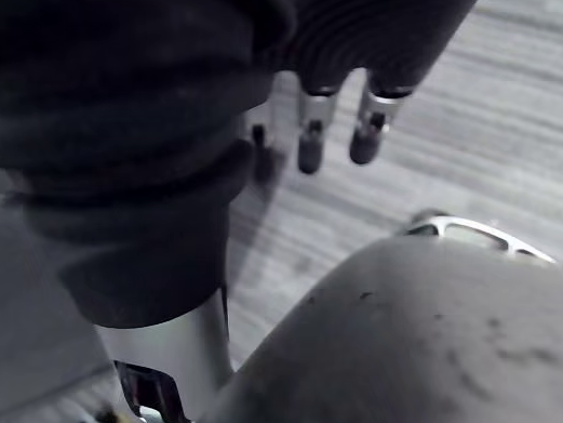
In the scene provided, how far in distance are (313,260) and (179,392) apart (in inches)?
21.51

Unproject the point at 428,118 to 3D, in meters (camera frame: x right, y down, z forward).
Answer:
(0.249, -0.158, 0.552)

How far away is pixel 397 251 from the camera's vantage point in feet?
0.353

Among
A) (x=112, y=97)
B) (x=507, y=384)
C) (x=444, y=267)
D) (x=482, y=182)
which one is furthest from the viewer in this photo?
(x=482, y=182)

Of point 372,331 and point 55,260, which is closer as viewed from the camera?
point 55,260

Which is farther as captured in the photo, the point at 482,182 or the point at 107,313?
the point at 482,182

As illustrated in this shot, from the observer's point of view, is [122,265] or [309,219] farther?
[309,219]

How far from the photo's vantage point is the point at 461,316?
0.098 m

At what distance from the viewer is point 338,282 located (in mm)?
98

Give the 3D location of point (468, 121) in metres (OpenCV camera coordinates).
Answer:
(0.305, -0.146, 0.530)

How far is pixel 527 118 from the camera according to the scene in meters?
0.499

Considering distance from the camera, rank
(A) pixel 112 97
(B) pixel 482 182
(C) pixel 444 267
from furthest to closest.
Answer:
(B) pixel 482 182, (C) pixel 444 267, (A) pixel 112 97

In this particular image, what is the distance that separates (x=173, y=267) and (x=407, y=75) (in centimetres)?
8.3

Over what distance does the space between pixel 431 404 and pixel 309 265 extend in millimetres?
551

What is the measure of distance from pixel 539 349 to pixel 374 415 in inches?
2.02

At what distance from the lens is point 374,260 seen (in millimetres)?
102

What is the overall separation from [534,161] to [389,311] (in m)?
0.536

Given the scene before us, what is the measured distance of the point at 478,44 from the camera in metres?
0.531

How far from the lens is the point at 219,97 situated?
50mm

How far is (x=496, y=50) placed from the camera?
1.708 ft

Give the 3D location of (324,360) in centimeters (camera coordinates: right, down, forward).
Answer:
(1.2, 4.0, 8.8)

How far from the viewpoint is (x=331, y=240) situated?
603 millimetres

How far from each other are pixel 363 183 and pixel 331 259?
150mm
